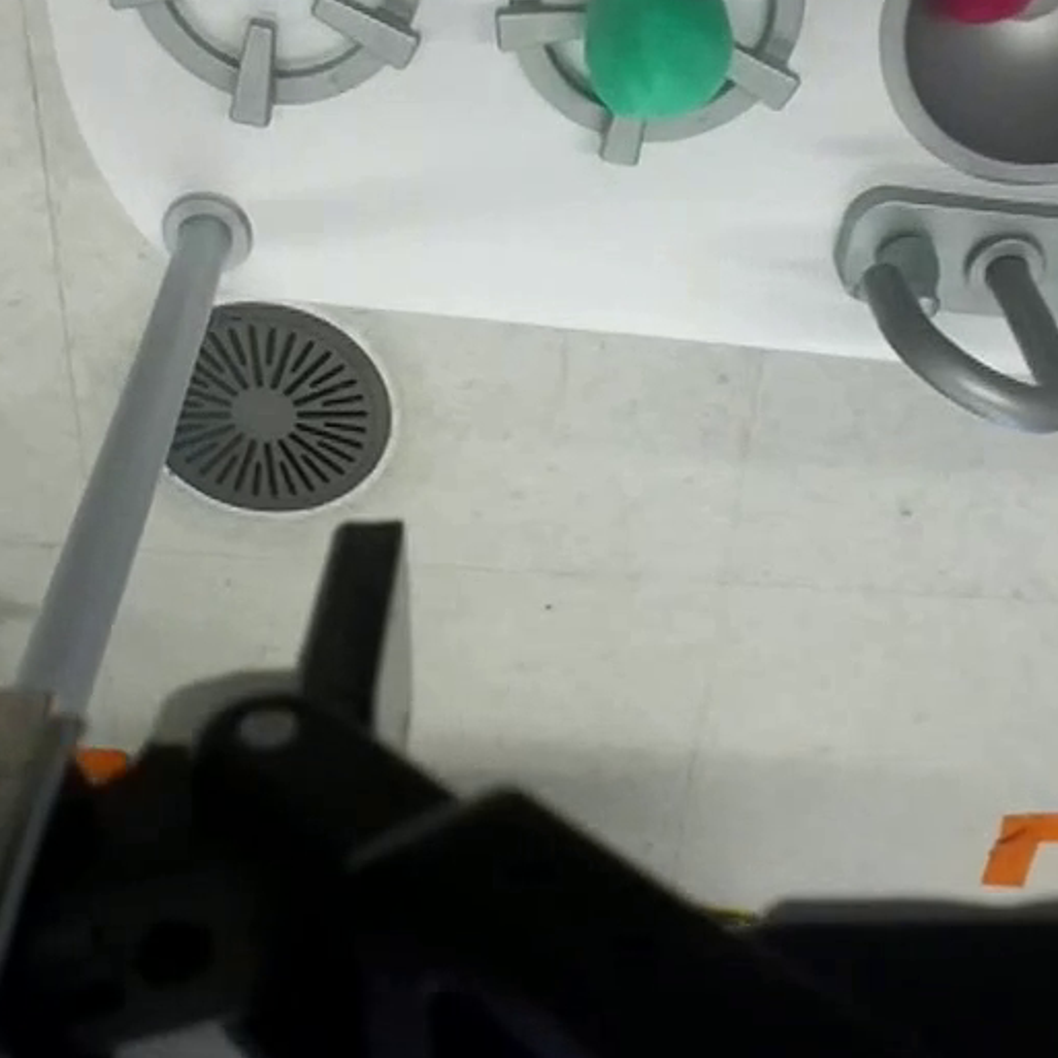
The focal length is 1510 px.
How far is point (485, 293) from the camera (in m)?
0.784
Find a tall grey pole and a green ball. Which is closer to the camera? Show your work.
Tall grey pole: pixel (201, 225), depth ≈ 76.0 cm
Green ball: pixel (660, 46), depth ≈ 62.9 cm
Compare the depths: 62.9 < 76.0
Answer: green ball
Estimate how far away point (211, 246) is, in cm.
75.5
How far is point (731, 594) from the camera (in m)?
1.387
